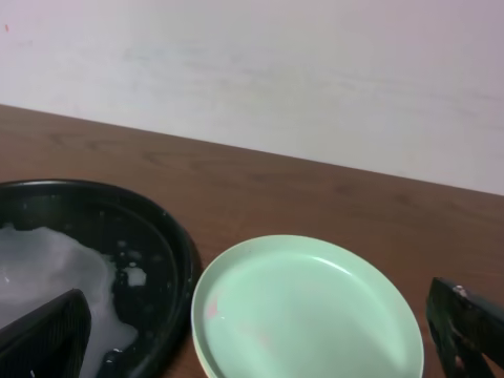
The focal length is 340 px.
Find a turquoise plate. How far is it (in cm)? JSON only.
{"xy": [302, 310], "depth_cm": 30.5}
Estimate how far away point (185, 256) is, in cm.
34.9
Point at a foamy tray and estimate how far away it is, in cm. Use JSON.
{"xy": [167, 236], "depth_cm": 38.3}
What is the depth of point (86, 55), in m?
0.650
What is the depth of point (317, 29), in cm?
53.0
